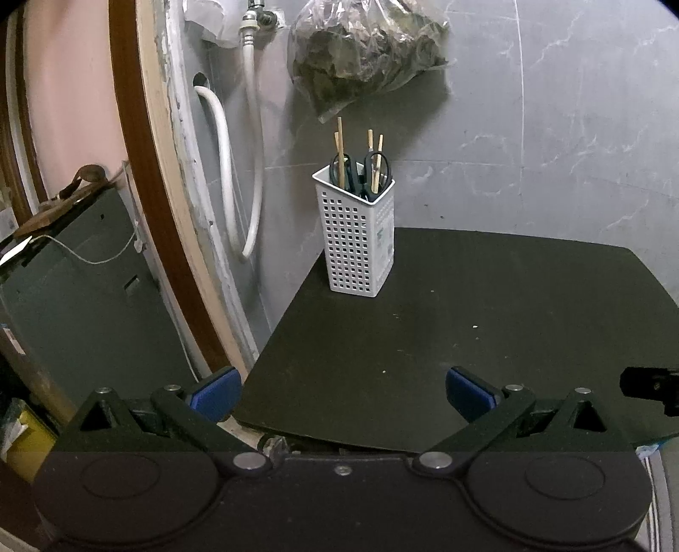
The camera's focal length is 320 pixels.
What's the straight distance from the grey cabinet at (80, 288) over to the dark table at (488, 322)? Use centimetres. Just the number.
94.6

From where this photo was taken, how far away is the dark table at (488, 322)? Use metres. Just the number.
0.392

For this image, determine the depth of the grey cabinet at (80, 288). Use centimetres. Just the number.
64.7

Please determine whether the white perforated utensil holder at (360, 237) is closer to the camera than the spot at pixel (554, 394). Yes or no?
No

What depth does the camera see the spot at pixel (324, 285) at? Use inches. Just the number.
19.4

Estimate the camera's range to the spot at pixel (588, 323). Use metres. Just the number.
0.360

